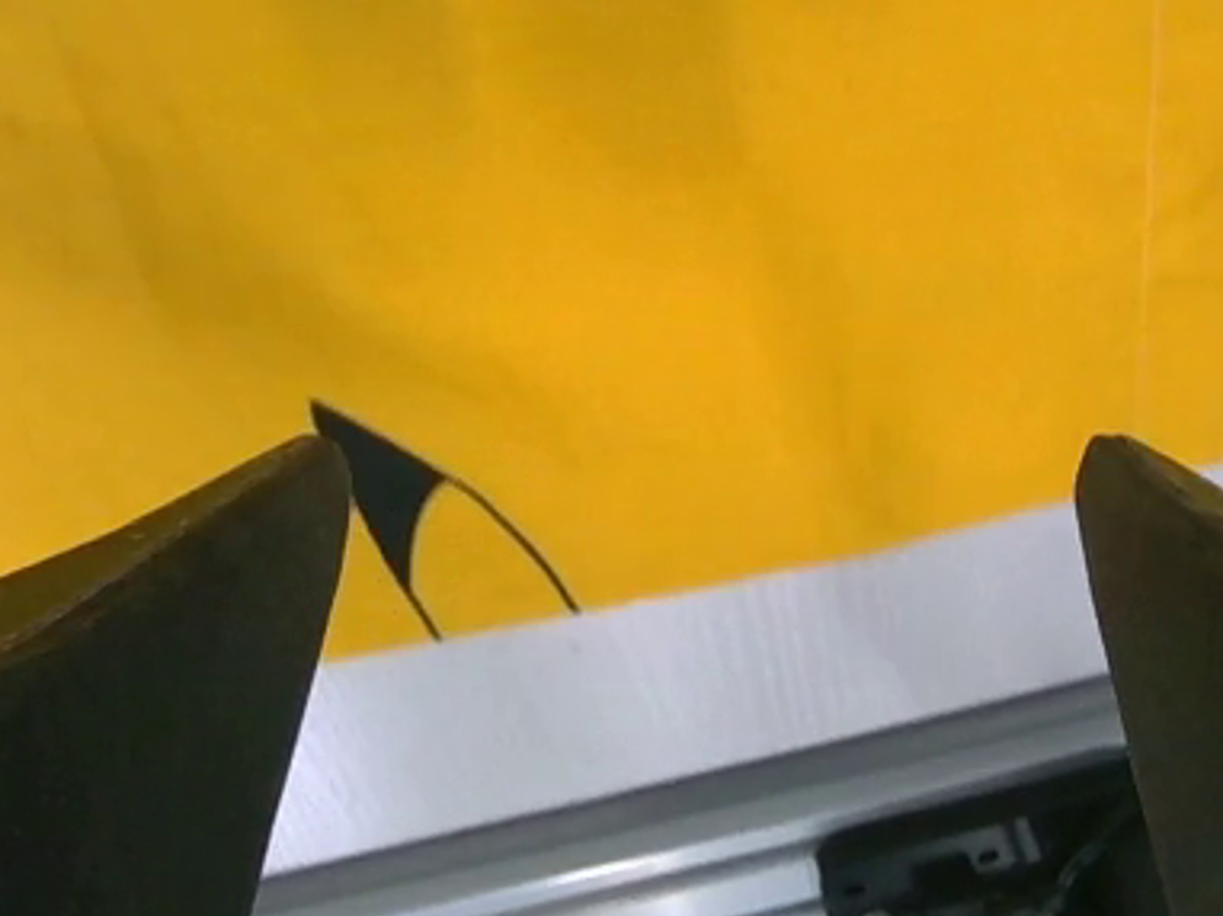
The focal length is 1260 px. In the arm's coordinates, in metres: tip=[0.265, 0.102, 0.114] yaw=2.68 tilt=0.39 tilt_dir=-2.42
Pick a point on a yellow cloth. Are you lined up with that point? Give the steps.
Yellow cloth: pixel (680, 8)
Where the gripper would land: (634, 134)
Gap right in the image ≈ 0.009 m
Gap up in the image ≈ 0.023 m
Image right, in the arm's axes = (cos(yaw), sin(yaw)) = (cos(2.68), sin(2.68)) = (-0.895, 0.445)
Image up, in the arm's axes = (-sin(yaw), cos(yaw)) = (-0.445, -0.895)
Move = gap right × image right + gap up × image up = 0.009 × (-0.895, 0.445) + 0.023 × (-0.445, -0.895) = (-0.018, -0.017) m
New position = tip + move = (0.265, 0.102) + (-0.018, -0.017) = (0.247, 0.085) m
Length of the move = √((-0.018)² + (-0.017)²) = 0.025 m
Lined up (within 0.02 m)? 0.025 ≥ 0.02, so no
